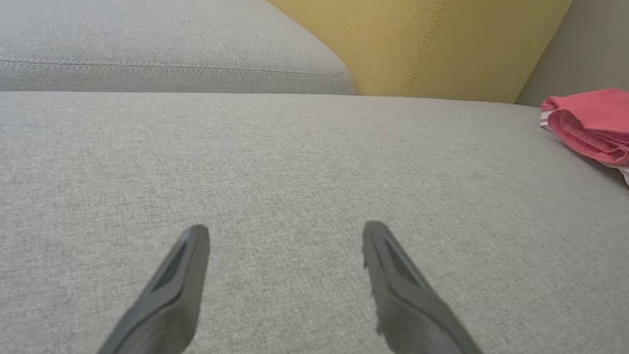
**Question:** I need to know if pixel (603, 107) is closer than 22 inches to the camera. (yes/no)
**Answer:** yes

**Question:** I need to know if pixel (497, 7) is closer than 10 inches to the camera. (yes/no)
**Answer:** no

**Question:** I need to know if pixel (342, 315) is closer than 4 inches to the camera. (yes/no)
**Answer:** no

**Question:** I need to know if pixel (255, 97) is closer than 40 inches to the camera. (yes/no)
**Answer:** yes

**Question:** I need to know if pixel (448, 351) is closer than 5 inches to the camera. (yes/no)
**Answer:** yes

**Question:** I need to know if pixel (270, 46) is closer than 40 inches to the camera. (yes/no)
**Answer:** yes

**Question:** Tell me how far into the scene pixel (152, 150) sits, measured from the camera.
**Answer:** 9.1 inches

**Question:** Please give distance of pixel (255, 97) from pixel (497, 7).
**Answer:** 17.4 inches

